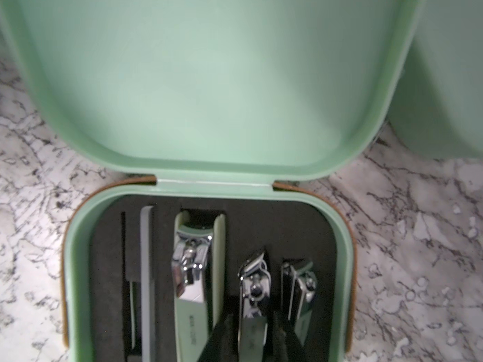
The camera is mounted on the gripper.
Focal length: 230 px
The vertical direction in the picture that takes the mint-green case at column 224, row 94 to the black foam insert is down.
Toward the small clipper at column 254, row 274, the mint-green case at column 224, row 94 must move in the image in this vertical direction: down.
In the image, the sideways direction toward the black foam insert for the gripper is right.
